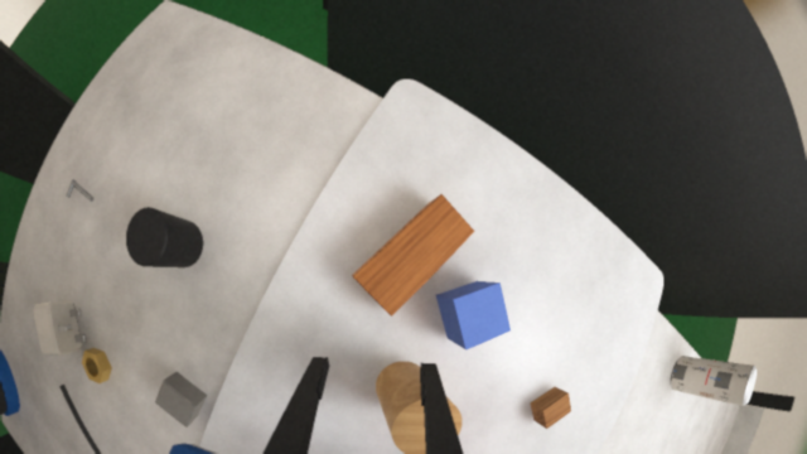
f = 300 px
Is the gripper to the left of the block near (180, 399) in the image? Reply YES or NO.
NO
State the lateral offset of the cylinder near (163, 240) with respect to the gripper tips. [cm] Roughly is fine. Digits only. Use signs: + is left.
+12
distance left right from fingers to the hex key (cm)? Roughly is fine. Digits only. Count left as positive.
+27
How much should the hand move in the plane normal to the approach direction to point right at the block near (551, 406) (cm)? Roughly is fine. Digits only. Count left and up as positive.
[-13, -10]
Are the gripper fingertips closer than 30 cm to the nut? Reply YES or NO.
YES
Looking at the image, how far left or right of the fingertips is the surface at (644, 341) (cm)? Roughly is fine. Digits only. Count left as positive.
-30
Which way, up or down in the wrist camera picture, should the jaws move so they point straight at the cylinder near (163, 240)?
up
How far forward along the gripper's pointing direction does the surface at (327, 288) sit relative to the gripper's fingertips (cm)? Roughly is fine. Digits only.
6
